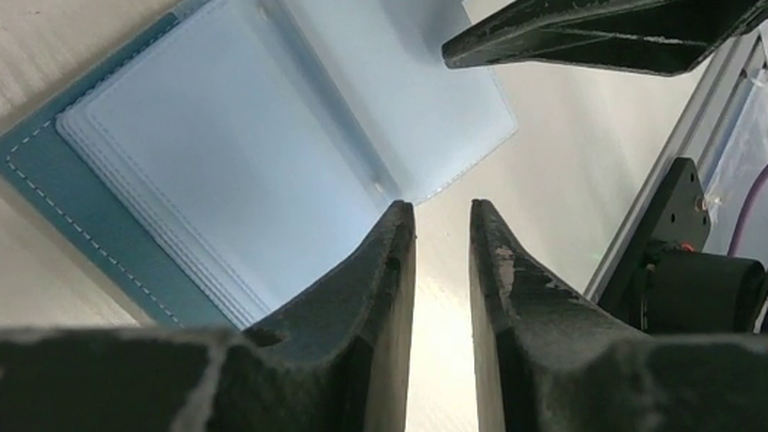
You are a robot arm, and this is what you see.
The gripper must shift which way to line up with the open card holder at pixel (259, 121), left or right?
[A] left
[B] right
A
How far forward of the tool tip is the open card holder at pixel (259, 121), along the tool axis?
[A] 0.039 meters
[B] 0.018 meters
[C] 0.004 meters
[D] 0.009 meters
A
